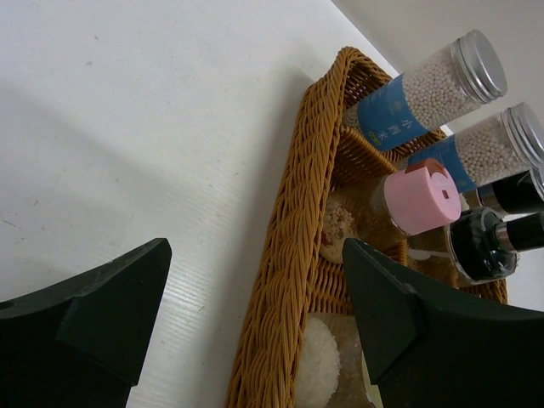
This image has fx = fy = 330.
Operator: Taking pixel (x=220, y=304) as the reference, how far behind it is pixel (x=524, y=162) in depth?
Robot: About 0.055 m.
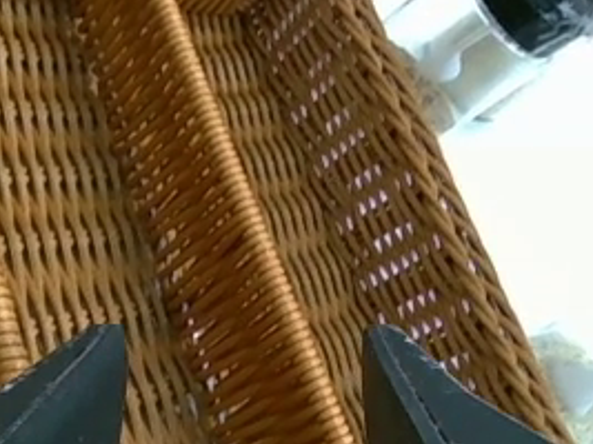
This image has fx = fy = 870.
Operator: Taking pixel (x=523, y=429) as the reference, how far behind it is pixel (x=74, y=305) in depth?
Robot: About 0.167 m.
